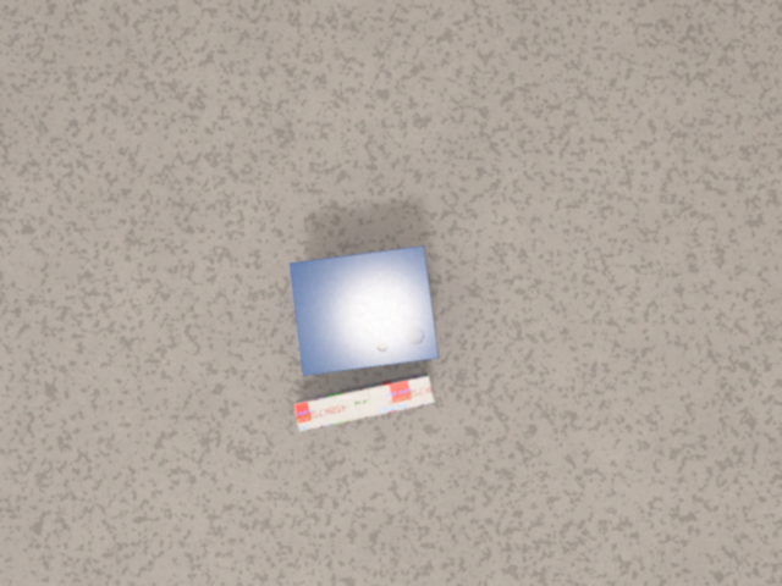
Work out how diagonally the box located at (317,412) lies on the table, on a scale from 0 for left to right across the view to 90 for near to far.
12°.
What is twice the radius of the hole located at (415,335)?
1 cm.
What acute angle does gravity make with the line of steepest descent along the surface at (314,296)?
90°.
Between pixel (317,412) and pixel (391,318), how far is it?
9 cm.
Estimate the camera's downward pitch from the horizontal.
87°.
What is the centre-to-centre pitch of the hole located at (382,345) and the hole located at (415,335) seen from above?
2 cm.
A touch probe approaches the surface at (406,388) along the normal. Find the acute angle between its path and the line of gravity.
1°.
